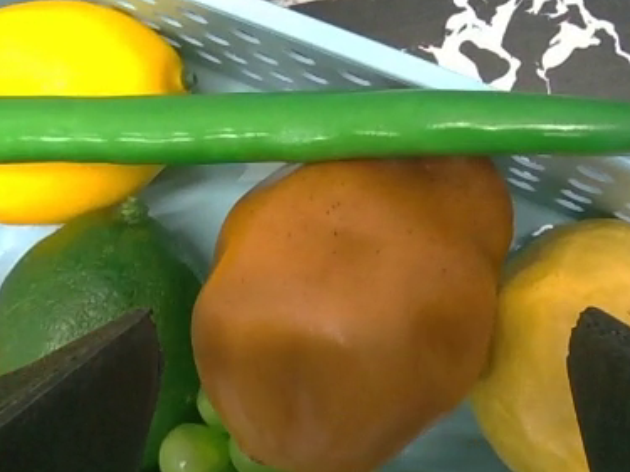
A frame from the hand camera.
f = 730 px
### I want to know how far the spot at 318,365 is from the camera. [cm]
14

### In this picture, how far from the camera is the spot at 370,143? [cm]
15

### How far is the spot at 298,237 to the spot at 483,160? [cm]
5

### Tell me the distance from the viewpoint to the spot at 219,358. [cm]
15

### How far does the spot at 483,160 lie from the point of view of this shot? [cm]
17

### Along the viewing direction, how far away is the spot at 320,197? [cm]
16

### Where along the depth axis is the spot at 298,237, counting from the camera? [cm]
15

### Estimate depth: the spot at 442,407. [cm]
16

